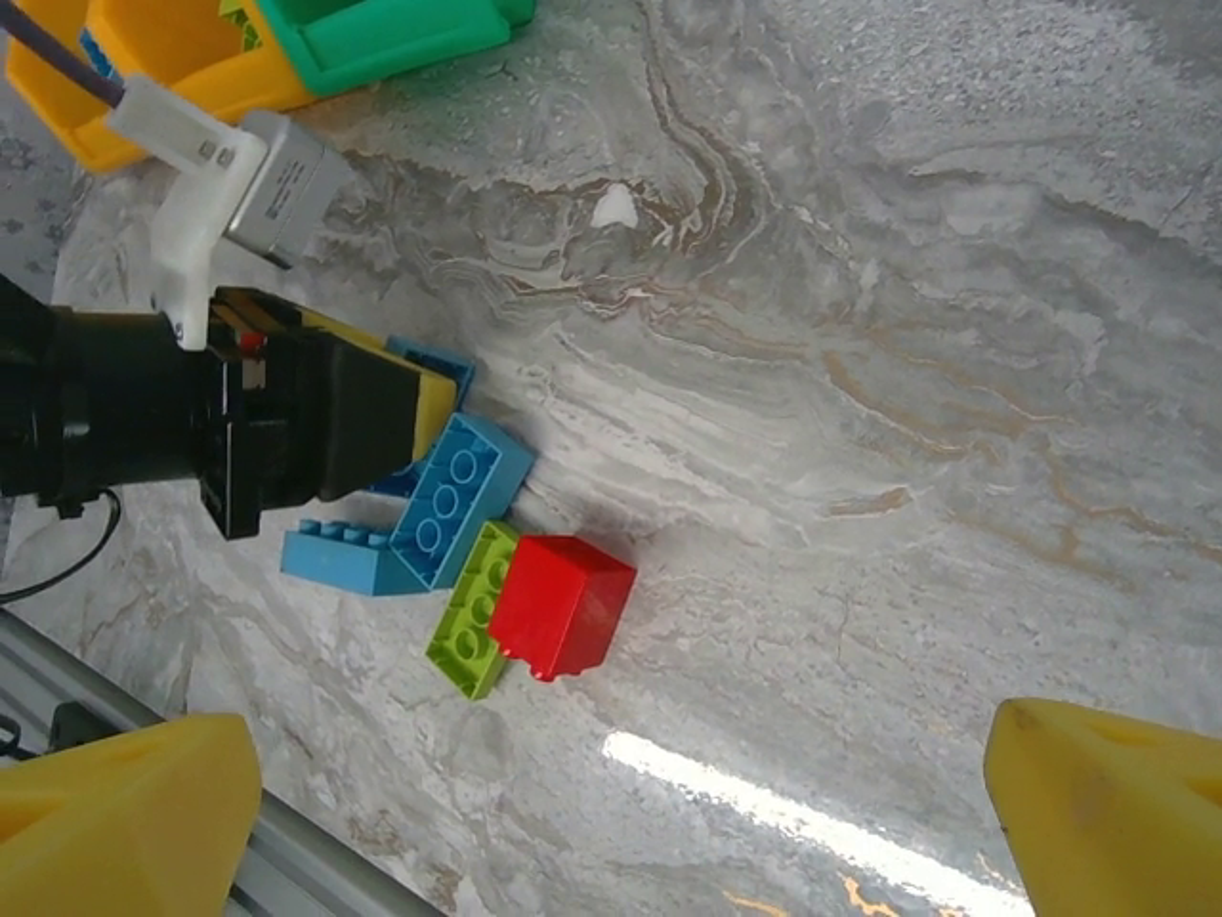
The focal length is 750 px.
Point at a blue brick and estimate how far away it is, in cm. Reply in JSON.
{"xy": [478, 469], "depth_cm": 28.6}
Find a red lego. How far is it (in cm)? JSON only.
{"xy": [566, 591], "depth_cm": 24.6}
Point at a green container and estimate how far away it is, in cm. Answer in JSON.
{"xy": [340, 46], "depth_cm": 32.6}
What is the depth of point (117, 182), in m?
0.530
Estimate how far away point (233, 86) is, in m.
0.373
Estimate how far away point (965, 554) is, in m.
0.210
